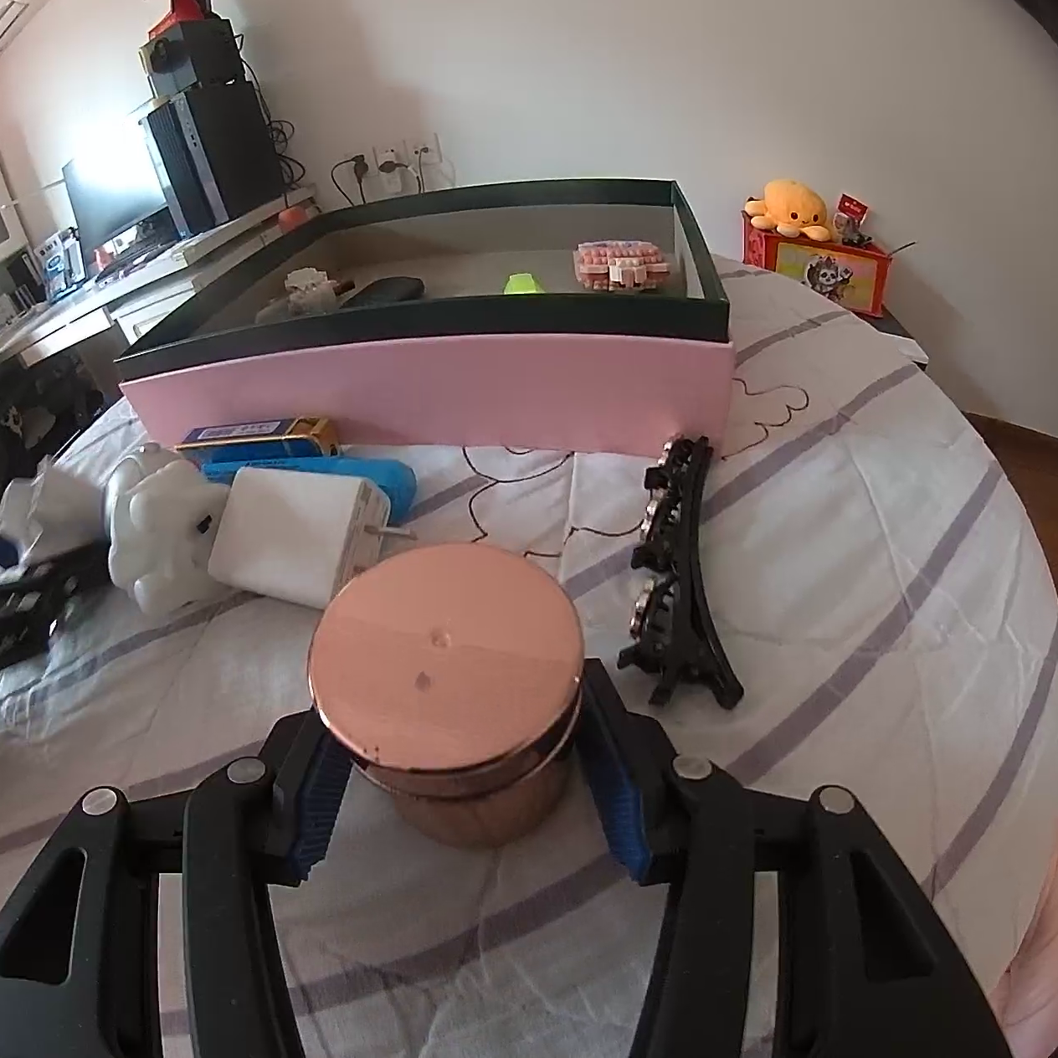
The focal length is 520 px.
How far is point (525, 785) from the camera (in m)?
0.086
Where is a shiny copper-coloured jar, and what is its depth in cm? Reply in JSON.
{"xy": [443, 666], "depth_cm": 8.9}
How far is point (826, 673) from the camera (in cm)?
10.4
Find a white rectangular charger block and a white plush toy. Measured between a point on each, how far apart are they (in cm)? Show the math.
White rectangular charger block: at (295, 534), depth: about 14.9 cm
White plush toy: at (164, 511), depth: about 14.4 cm
Gap across the image: about 4.5 cm
Depth gap = 14.9 - 14.4 = 0.5 cm
Straight-line distance = sqrt(gap across the image^2 + depth gap^2) = sqrt(4.5^2 + 0.5^2) = 4.5 cm
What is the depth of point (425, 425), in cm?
19.1
